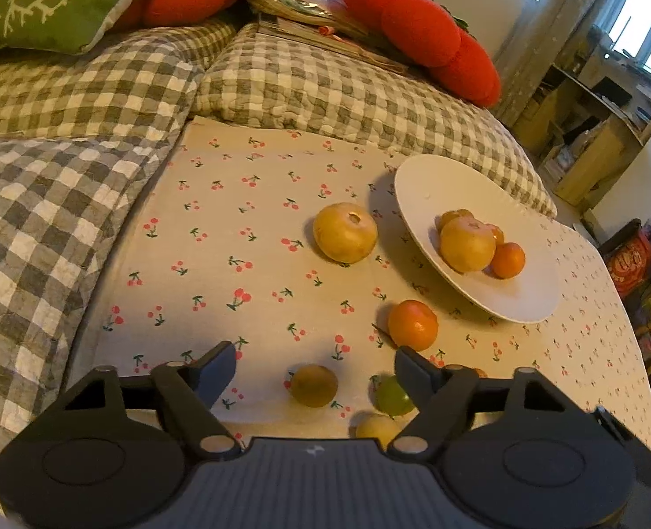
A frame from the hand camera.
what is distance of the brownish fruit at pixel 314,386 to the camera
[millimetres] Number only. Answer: 179
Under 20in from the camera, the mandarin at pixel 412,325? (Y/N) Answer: Y
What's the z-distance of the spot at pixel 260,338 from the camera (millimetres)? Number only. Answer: 207
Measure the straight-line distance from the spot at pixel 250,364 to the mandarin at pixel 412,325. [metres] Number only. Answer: 0.112
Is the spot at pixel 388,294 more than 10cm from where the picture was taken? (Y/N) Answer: Y
